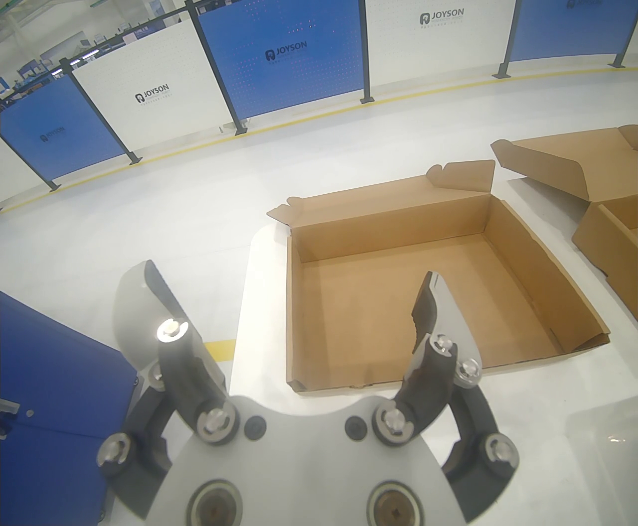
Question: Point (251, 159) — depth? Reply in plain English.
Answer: I'd estimate 7.6 ft.

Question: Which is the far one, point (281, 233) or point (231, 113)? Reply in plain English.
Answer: Point (231, 113) lies farther out.

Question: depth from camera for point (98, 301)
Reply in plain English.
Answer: Roughly 4.9 ft from the viewpoint.

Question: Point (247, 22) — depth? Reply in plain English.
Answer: The depth is 6.6 ft.

